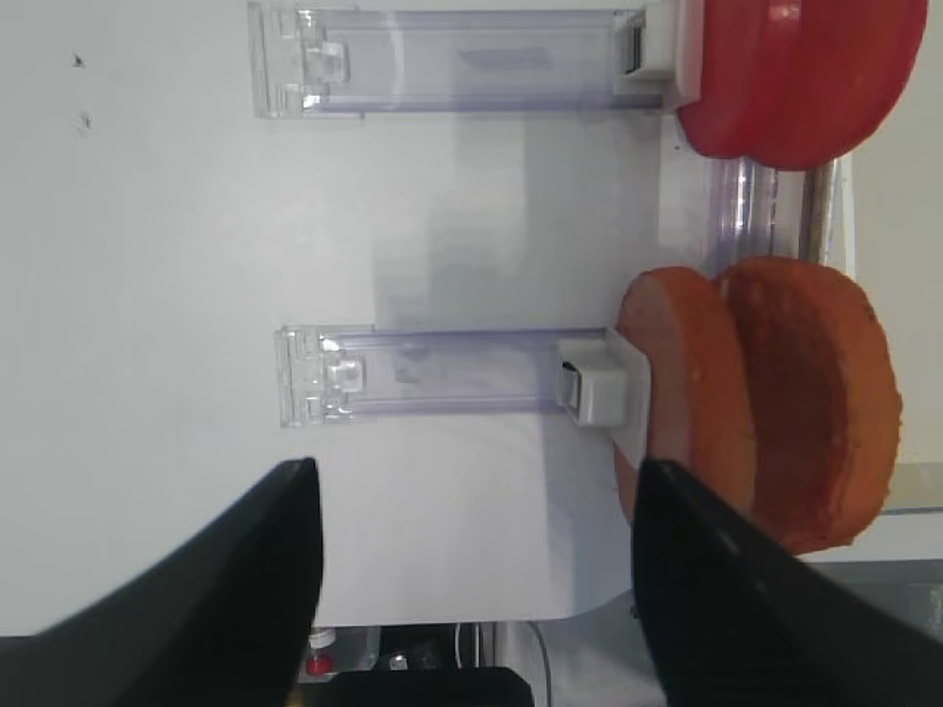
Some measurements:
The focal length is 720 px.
Relative to the gripper, is the tomato slice located at (859, 44) on the left? Return a boolean.
False
How far is it, along the gripper's heading, from the fingertips to the tomato slice located at (859, 44)? Tell me briefly.
10.1 cm ahead.
Operator here: in the gripper camera, should I jog up or down to aim at the tomato slice located at (859, 44)? Tell me briefly.
Up, as the camera sees it.
